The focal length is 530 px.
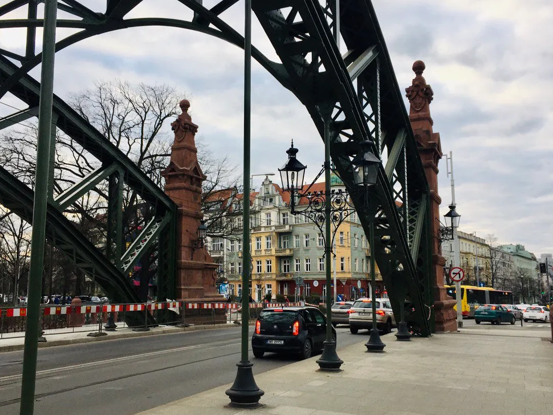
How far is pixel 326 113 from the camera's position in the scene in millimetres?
11296

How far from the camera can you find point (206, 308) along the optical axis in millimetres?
25421

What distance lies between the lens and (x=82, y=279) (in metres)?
39.4

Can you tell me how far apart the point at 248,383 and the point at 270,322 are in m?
7.19

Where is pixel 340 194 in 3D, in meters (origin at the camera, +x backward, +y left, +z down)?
(-13.52, -1.64, -0.34)

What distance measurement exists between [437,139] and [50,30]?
60.6 ft

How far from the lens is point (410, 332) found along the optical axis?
787 inches

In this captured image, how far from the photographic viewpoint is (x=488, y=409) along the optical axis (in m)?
7.48

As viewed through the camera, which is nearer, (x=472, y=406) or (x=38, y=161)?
(x=38, y=161)

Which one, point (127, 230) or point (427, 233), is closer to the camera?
point (427, 233)

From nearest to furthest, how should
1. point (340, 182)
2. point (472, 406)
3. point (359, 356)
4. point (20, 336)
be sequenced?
point (472, 406)
point (359, 356)
point (20, 336)
point (340, 182)

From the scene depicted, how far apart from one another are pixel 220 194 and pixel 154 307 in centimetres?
1451

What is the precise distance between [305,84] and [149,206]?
1934cm

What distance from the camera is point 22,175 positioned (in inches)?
1118

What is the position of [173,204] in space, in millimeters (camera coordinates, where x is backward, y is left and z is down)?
(-24084, 4675, -138)

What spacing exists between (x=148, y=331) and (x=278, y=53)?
14871mm

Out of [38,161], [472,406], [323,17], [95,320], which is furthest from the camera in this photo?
[95,320]

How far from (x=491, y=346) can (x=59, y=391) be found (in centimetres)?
1373

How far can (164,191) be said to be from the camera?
82.9ft

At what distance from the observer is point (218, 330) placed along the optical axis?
24.5m

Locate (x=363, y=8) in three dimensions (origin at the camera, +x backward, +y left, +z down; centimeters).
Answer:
(-1229, -200, -456)

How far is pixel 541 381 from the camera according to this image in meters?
10.2

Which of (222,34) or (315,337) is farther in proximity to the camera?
(315,337)
